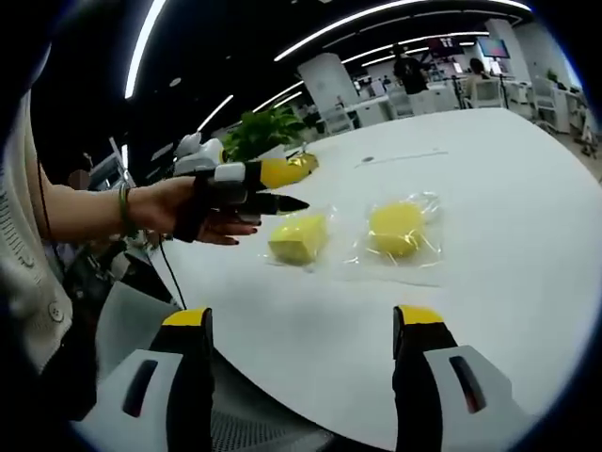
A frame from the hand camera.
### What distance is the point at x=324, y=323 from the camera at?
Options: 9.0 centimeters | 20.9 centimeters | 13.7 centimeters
20.9 centimeters

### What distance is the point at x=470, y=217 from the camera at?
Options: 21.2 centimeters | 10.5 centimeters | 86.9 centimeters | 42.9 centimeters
21.2 centimeters

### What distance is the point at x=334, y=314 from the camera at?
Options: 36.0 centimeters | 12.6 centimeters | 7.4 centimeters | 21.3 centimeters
21.3 centimeters

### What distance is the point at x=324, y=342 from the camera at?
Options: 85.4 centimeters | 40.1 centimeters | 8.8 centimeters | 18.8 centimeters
18.8 centimeters

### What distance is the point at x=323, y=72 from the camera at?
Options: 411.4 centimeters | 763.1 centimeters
411.4 centimeters

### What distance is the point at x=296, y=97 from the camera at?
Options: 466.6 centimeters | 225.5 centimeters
466.6 centimeters

